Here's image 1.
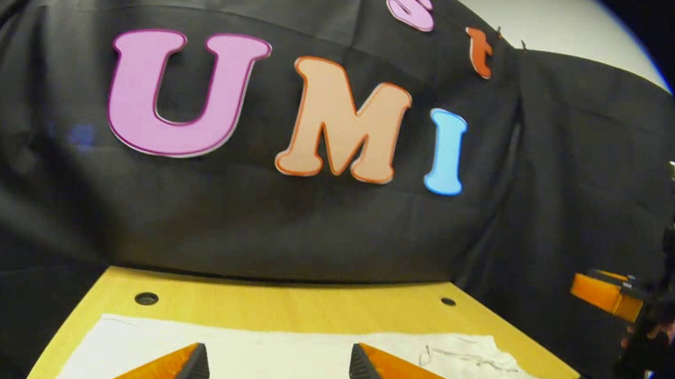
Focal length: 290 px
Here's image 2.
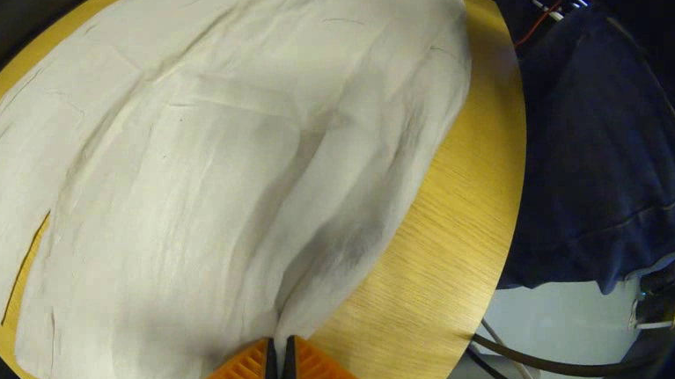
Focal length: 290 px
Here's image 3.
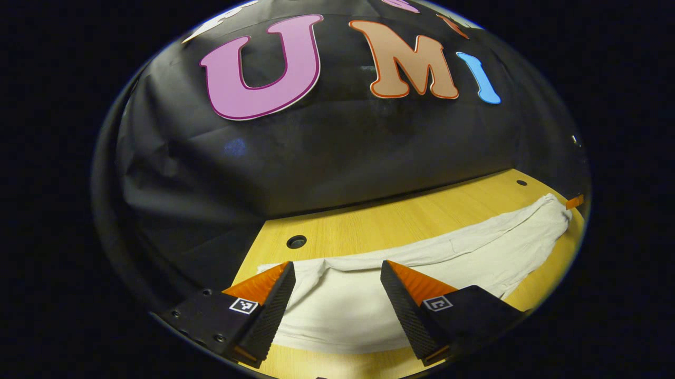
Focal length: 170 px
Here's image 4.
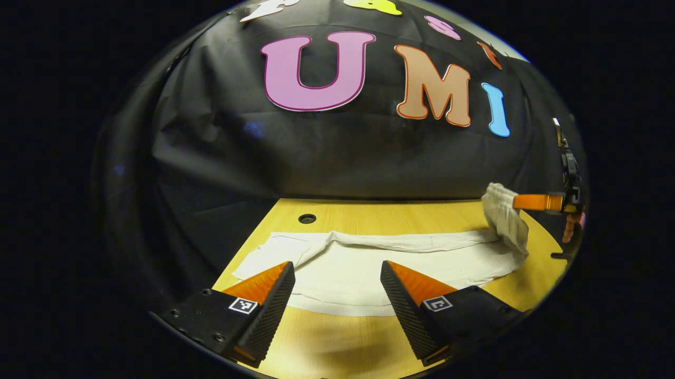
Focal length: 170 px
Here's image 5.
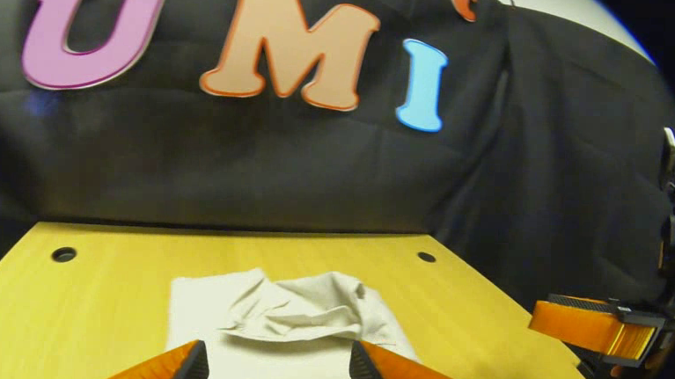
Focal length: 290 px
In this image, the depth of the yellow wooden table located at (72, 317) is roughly 8.9 in.
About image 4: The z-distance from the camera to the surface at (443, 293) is 2.7 in.
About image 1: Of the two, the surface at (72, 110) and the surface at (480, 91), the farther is the surface at (480, 91).
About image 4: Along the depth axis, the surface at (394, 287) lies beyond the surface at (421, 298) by 1.0 in.
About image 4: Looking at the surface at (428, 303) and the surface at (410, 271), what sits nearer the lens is the surface at (428, 303).
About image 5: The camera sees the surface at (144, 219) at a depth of 18.1 in.
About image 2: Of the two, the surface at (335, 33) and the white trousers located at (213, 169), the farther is the surface at (335, 33).
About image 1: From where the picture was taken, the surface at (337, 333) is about 19.3 in away.
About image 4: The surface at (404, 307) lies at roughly 2.8 in from the camera.
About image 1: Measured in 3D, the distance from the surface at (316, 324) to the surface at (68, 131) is 27.6 in.
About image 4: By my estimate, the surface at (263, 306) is 2.5 in from the camera.
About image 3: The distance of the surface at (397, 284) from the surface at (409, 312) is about 1.2 in.
